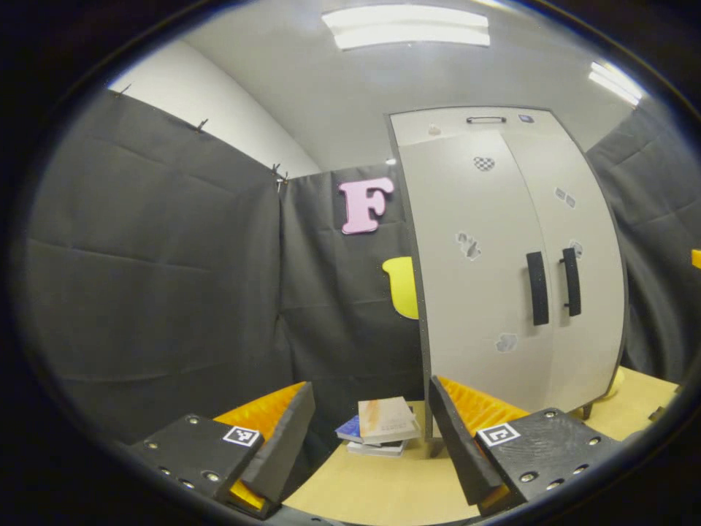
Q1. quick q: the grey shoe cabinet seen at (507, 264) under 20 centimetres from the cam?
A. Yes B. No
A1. B

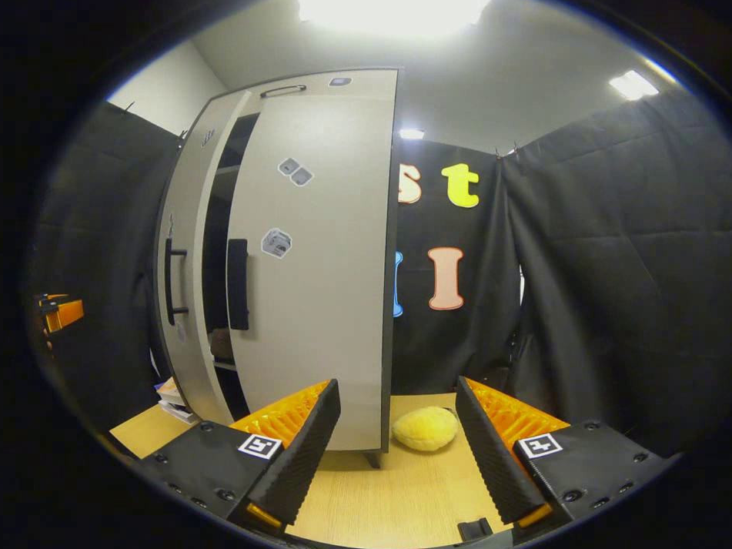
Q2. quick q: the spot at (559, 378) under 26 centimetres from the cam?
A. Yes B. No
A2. B

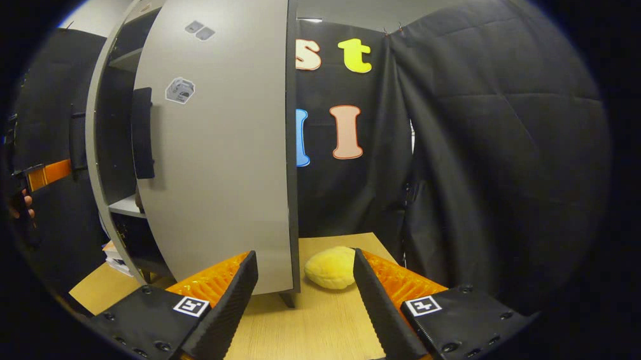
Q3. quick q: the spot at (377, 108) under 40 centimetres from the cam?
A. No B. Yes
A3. A

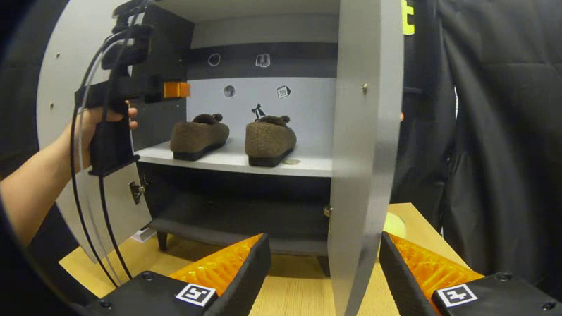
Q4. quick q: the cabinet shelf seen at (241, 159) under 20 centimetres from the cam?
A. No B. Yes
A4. A

